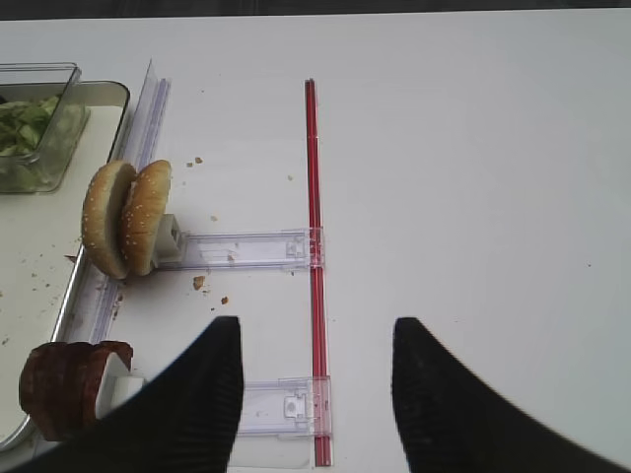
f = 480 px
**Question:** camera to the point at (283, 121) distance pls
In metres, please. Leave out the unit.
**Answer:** 0.503

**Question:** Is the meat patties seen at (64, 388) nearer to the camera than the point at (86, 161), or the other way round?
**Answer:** meat patties seen at (64, 388)

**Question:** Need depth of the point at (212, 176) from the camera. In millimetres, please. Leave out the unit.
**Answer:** 454

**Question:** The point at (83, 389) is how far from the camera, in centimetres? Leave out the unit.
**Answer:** 27.8

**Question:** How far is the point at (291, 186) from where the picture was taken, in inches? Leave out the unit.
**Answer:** 17.6

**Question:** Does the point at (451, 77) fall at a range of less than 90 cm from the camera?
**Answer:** yes

